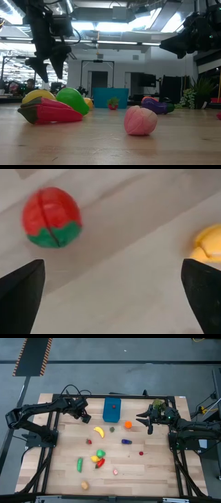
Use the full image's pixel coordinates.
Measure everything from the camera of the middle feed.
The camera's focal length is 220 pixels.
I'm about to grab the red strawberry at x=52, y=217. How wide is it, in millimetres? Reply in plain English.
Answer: The red strawberry at x=52, y=217 measures 39 millimetres across.
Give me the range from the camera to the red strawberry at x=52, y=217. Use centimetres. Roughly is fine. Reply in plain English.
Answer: Relative to the camera, the red strawberry at x=52, y=217 sits at a depth of 14 centimetres.
